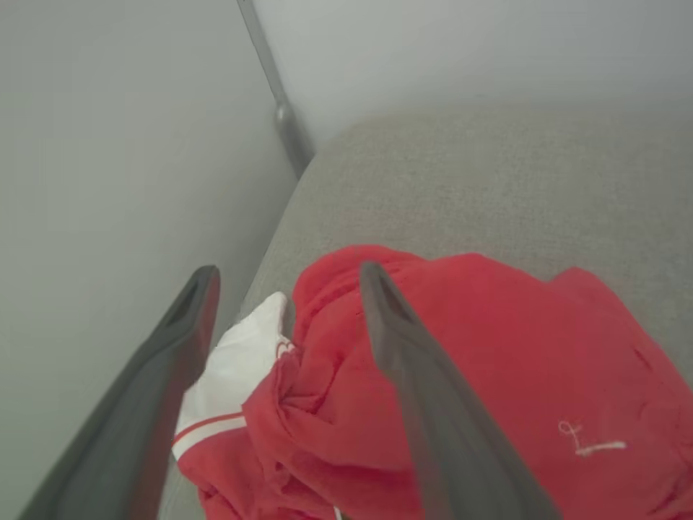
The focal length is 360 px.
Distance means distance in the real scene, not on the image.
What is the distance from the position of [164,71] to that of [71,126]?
120 millimetres

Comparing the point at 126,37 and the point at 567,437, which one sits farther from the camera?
the point at 126,37

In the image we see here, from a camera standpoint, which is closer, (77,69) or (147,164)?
(77,69)

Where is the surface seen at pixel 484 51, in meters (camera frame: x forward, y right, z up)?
(0.427, 0.163, 0.248)

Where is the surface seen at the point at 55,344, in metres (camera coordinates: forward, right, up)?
(0.296, -0.267, -0.079)

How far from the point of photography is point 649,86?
403 millimetres

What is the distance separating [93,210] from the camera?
1.001 ft

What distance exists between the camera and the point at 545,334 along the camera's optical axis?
18.5 cm

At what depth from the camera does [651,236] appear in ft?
0.816

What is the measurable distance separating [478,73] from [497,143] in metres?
0.184

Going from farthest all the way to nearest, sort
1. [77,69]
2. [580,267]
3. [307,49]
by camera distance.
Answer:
1. [307,49]
2. [77,69]
3. [580,267]

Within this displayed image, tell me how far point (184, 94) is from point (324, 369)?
0.363m

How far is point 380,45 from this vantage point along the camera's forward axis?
1.502 feet

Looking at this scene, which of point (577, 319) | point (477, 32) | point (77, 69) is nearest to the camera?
point (577, 319)

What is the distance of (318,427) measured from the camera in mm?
150

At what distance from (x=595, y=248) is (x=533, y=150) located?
10.7 cm

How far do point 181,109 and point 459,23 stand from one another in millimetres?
334

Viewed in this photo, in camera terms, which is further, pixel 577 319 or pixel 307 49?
pixel 307 49

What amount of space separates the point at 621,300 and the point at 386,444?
17.7 centimetres

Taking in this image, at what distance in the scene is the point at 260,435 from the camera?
0.520ft

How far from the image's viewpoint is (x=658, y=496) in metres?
0.160

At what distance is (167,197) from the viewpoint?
1.265 ft

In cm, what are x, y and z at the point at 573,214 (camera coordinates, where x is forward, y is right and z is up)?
(26.8, 16.2, 3.3)
